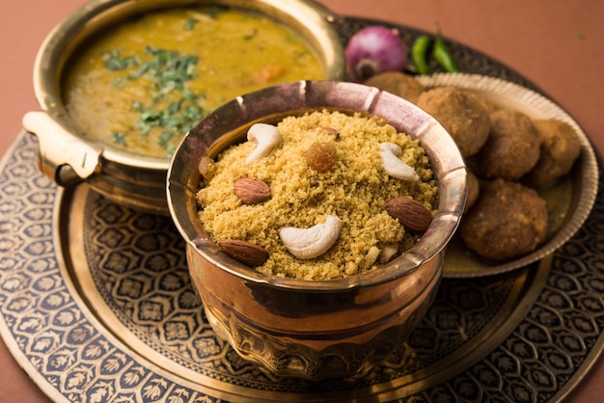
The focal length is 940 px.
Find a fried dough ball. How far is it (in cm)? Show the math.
Position in the image: (505, 221)
Edges: (464, 242), (544, 201)
Apparent size = √((544 − 464)² + (242 − 201)²) = 90 px
Actual size ≈ 4.6 cm
Distance = focal length × actual size ÷ apparent size = 940 × 4.6 ÷ 90 = 48.0 cm
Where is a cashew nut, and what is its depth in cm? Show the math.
Position in the image: (311, 238)
Edges: (285, 245), (341, 228)
Apparent size = √((341 − 285)² + (245 − 228)²) = 59 px
Actual size ≈ 2.4 cm
Distance = focal length × actual size ÷ apparent size = 940 × 2.4 ÷ 59 = 38.2 cm
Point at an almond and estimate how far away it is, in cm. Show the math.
Position in the image: (244, 252)
Edges: (218, 243), (267, 258)
Apparent size = √((267 − 218)² + (258 − 243)²) = 51 px
Actual size ≈ 2.1 cm
Distance = focal length × actual size ÷ apparent size = 940 × 2.1 ÷ 51 = 38.7 cm
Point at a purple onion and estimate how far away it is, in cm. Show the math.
Position in the image: (374, 53)
Edges: (346, 62), (403, 42)
Apparent size = √((403 − 346)² + (62 − 42)²) = 60 px
Actual size ≈ 3.7 cm
Distance = focal length × actual size ÷ apparent size = 940 × 3.7 ÷ 60 = 58.0 cm
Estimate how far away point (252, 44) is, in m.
0.573
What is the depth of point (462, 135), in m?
0.471
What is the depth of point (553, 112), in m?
0.540
